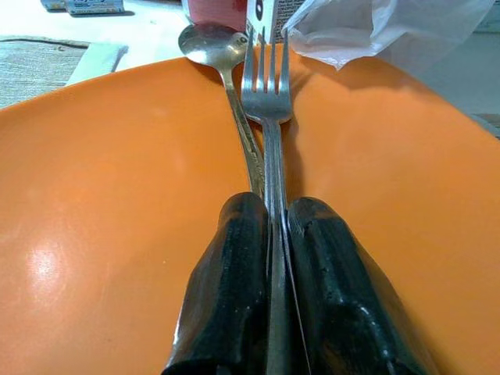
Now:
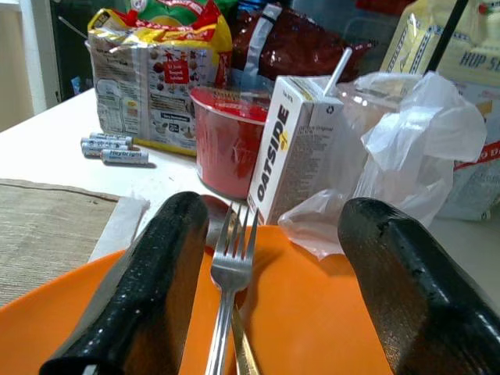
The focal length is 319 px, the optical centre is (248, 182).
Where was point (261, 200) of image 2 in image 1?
[260, 18]
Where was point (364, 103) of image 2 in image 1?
out of view
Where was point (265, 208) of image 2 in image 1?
[266, 25]
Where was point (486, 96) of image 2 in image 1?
out of view
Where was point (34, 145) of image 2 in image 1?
out of view
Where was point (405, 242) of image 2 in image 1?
on the gripper
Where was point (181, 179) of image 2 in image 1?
[165, 21]
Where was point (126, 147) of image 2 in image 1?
out of view
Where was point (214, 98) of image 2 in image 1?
out of view
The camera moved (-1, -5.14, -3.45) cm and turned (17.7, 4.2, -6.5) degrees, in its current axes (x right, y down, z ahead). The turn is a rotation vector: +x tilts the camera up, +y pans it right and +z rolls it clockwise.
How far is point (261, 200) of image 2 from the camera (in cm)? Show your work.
In image 1: (260, 18)
Lens distortion: small
Without the rotation = (260, 18) rotated by (-17.7, -4.2, 6.5) degrees = (248, 129)
Parallax in y = 129 − 200 = -71 px
Pixels from centre = 129 − 182 = -53 px
Depth = (focal length × move down − pixels from centre × move ahead) / parallax = (319 × (-5.14) − (-53) × (-3.45)) / (-71) = (-1639.66 − 182.85) / (-71) = -1822.51 / (-71) = 25.7 cm
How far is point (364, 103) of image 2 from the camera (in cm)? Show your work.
In image 1: out of view, so can't triangulate
Depth by eye ≈ 20.7 cm
